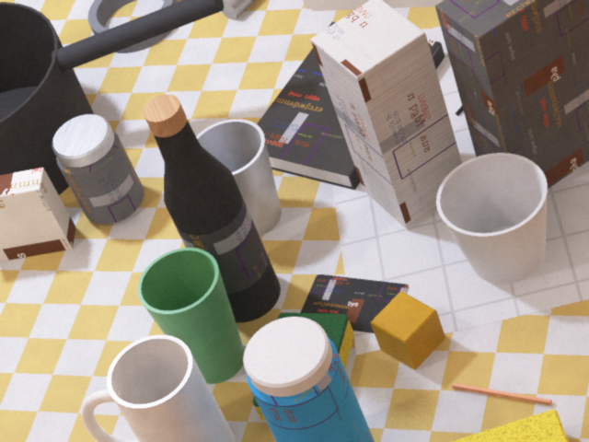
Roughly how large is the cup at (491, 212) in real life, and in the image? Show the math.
Actual size ≈ 10.5 cm
Endpoints: (489, 280), (493, 153)
Size in pixels = √((493 − 489)² + (280 − 153)²) = 127 px
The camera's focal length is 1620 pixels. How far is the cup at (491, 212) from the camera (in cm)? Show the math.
Depth = focal length × actual size ÷ size in pixels = 1620 × 10.5 ÷ 127 = 133.9 cm
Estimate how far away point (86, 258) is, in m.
1.495
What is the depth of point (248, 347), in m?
1.170
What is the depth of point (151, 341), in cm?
125.1
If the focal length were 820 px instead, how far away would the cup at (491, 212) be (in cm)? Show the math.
Depth = focal length × actual size ÷ size in pixels = 820 × 10.5 ÷ 127 = 67.8 cm
